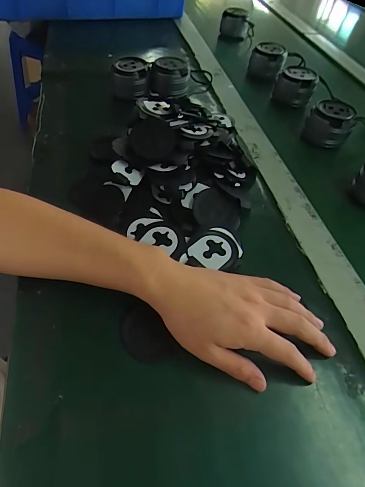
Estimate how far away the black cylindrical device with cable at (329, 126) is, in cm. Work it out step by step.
Endpoints: (339, 100), (317, 147)
True size ≈ 9.0 cm
Apparent size = √((339 − 317)² + (147 − 100)²) = 52 px
Focal length ≈ 320 px
Depth = focal length × true size ÷ apparent size = 320 × 9.0 ÷ 52 = 55.4 cm
